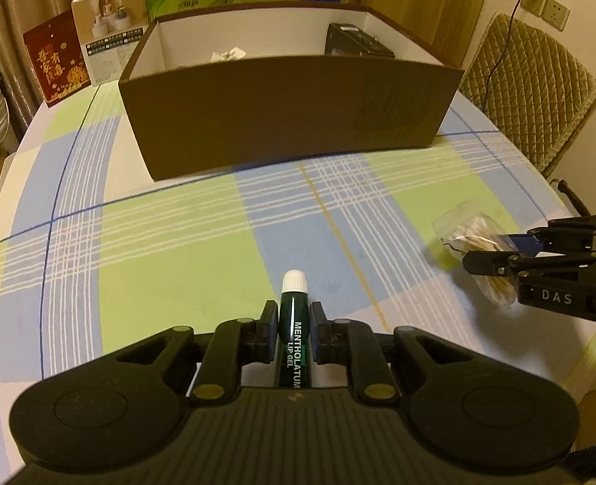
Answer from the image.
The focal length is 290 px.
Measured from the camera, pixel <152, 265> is 8.9 inches away.
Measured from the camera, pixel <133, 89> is 7.2 inches away.
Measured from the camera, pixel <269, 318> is 4.8 inches away.
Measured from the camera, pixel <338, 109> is 10.2 inches away.
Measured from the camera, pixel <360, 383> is 2.5 inches away.
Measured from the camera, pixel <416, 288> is 9.1 inches away.
